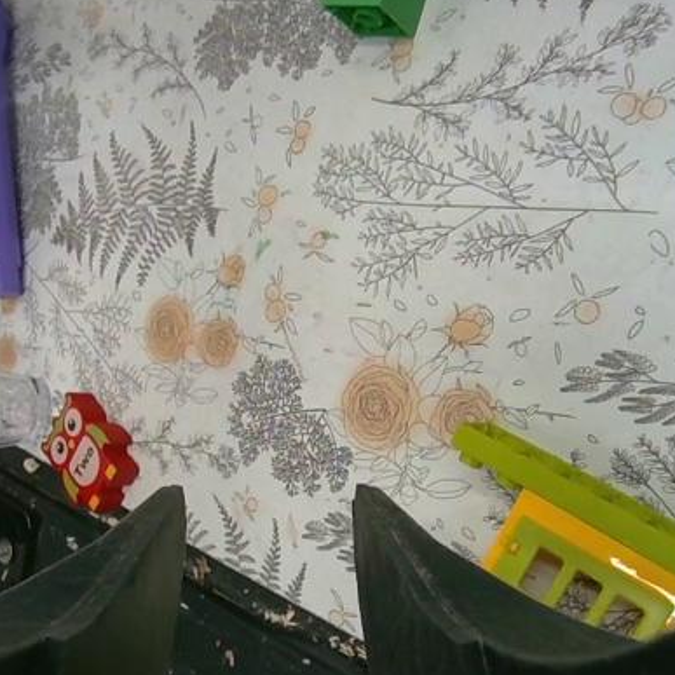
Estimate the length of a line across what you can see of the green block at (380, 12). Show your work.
Physical size ≈ 3.8 cm
Edges: (334, 12), (421, 12)
Apparent size = 421 - 334 = 87 px
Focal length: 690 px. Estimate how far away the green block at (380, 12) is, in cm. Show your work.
Depth = focal length * physical size / apparent size = 690 * 3.8 / 87 = 30.1 cm
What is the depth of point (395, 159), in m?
0.311
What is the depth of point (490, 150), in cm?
28.4
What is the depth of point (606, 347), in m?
0.256
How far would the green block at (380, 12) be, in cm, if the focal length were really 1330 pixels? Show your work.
Depth = focal length * physical size / apparent size = 1330 * 3.8 / 87 = 58.1 cm
